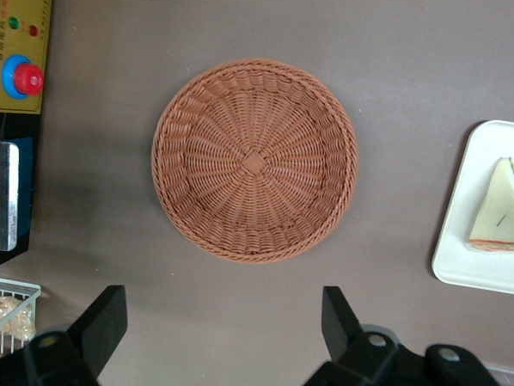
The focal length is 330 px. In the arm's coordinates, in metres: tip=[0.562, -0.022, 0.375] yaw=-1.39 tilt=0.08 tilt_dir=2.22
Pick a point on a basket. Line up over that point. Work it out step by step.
Basket: at (255, 157)
Spot straight below the gripper: (258, 170)
Error right in the image ~ -0.004 m
Error up in the image ~ 0.020 m
Image right, in the arm's axes = (cos(yaw), sin(yaw)) = (cos(-1.39), sin(-1.39)) = (0.180, -0.984)
Image up, in the arm's axes = (-sin(yaw), cos(yaw)) = (0.984, 0.180)
Move = error right * image right + error up * image up = -0.004 * (0.180, -0.984) + 0.020 * (0.984, 0.180) = (0.019, 0.008) m
Goal = tip + move = (0.562, -0.022) + (0.019, 0.008) = (0.581, -0.014) m
Distance to move = sqrt(0.019**2 + 0.008**2) = 0.021 m
Lined up before the move (within 0.02 m)? 0.021 >= 0.02, so no
